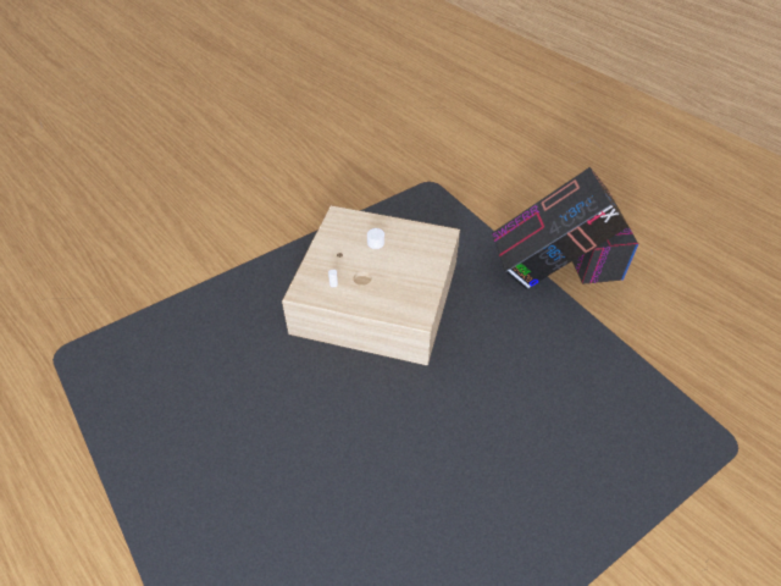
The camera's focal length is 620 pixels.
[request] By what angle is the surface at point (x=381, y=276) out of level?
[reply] 0 degrees
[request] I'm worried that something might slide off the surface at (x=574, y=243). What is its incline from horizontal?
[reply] 90 degrees
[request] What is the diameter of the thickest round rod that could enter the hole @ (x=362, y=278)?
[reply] 13 mm
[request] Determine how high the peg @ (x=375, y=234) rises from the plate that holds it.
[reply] 8 mm
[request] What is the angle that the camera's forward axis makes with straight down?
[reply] 41 degrees
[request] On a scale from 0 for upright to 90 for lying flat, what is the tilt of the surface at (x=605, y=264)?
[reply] 0 degrees
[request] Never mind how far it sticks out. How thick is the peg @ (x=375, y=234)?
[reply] 12 mm
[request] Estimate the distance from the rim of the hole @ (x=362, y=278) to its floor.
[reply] 4 mm
